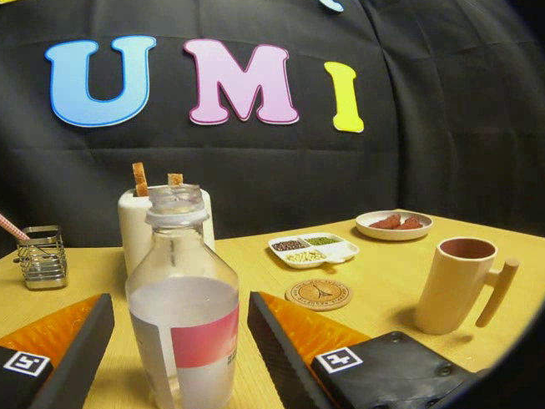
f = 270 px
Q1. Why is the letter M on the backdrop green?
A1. The letter M is actually pink, not green.

Q2. How far is it from the spot at pixel x=154, y=298 over to the table at x=394, y=291, in cm?
A2. About 36.2 cm

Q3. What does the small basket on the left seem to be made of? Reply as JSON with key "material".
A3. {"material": "metal"}

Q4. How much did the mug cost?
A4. The photo can't show what the mug cost.

Q5. Estimate the true distance between the spot at pixel x=248, y=221 and the spot at pixel x=185, y=129. (in cm)
A5. About 34.7 cm

